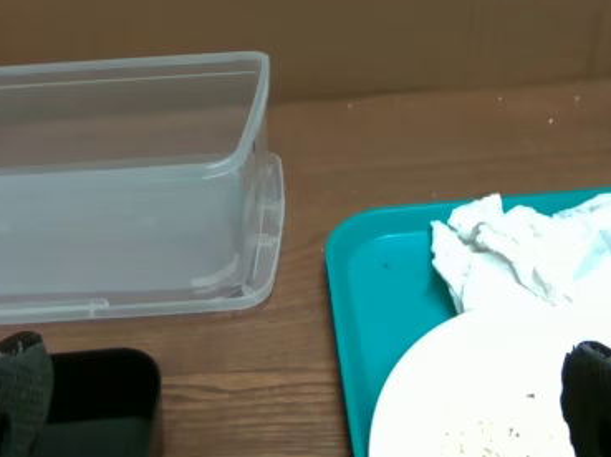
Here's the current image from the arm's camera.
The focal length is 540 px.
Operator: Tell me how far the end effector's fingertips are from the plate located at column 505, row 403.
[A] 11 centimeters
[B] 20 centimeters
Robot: B
